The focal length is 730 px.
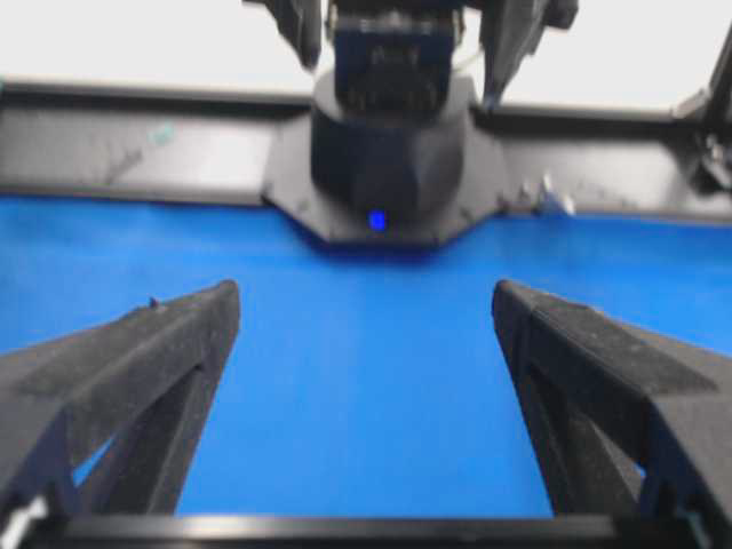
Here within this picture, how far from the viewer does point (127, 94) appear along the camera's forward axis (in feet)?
2.339

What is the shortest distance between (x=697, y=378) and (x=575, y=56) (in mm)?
797

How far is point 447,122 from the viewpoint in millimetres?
538

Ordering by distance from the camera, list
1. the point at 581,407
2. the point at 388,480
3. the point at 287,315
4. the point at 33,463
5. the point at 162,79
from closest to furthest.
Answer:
1. the point at 33,463
2. the point at 581,407
3. the point at 388,480
4. the point at 287,315
5. the point at 162,79

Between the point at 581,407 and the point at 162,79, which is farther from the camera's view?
the point at 162,79

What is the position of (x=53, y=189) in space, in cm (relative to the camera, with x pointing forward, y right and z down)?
(59.3, -24.5, -6.5)

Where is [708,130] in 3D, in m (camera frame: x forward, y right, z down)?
(0.705, 0.345, -0.135)

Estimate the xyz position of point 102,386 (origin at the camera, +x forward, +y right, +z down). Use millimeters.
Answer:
(102, -35, 16)

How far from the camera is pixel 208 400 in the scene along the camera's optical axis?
0.150m

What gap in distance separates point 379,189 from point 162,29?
0.445 m

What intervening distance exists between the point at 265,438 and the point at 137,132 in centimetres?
36.8

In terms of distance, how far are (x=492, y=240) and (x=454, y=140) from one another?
8.4 centimetres

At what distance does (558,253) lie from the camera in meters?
0.566

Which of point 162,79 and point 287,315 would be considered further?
point 162,79

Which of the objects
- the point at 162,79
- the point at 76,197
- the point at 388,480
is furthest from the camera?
the point at 162,79

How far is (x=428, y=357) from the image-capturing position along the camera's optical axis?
1.624 ft

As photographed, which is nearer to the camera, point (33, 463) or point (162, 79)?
point (33, 463)

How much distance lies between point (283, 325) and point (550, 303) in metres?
0.385

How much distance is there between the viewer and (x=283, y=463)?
43.4 cm

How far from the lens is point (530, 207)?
1.930ft

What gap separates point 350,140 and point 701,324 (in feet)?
0.941

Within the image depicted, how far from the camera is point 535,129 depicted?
70.7 centimetres

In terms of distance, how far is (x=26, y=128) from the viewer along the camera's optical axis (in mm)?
688
